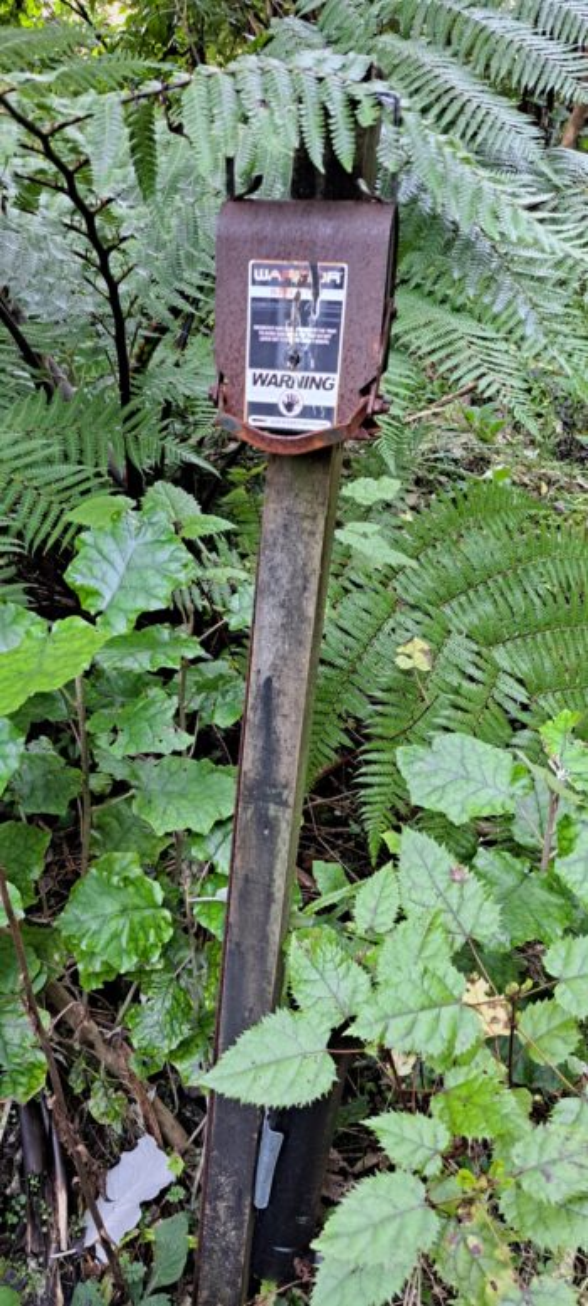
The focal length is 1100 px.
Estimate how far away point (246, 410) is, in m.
1.039
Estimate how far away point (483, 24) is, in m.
1.540
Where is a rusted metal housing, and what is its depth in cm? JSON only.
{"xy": [355, 328], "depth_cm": 99.7}
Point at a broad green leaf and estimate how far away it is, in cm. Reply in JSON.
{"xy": [276, 1063], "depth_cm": 111.4}
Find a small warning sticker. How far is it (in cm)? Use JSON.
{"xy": [294, 343], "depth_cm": 101.5}
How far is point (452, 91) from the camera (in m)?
1.493
